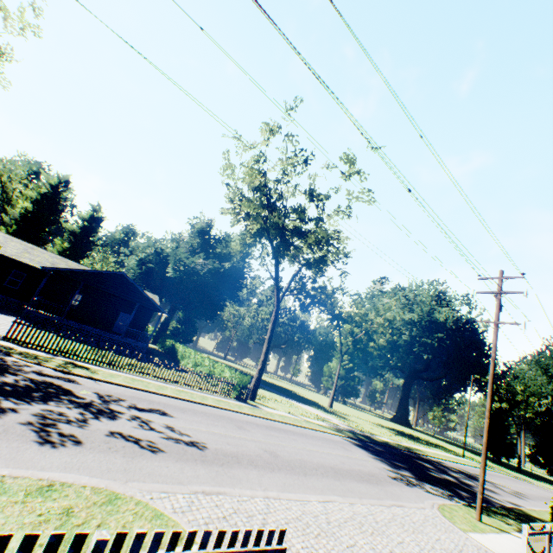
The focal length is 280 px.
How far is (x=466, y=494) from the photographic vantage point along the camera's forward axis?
16.6 m

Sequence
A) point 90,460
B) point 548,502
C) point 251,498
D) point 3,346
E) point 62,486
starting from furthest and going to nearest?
1. point 548,502
2. point 3,346
3. point 251,498
4. point 90,460
5. point 62,486

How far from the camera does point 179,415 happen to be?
12.0 m

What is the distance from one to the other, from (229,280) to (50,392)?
33.5 meters

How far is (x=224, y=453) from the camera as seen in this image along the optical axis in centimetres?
947

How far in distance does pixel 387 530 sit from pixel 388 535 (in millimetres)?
311

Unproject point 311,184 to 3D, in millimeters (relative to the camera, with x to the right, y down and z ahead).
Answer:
(3053, -8029, 24125)

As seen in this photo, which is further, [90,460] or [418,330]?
[418,330]

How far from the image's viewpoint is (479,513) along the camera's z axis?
466 inches

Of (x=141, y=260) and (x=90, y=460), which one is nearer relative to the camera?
(x=90, y=460)

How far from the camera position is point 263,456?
34.7 ft

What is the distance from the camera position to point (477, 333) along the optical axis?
2454 inches

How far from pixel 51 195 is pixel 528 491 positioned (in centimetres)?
8334

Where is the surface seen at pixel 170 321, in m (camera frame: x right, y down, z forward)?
(-18.66, 8.00, 48.75)

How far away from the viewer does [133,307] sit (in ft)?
104

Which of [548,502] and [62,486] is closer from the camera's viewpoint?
[62,486]

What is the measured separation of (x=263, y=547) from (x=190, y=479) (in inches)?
166

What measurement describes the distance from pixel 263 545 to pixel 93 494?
3489mm

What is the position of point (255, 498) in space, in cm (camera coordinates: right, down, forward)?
(-54, 571, 709)

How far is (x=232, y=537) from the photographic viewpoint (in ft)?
11.1

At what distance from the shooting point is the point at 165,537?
464 cm

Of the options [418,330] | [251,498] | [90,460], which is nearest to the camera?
[90,460]

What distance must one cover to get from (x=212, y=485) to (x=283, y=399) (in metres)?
27.6
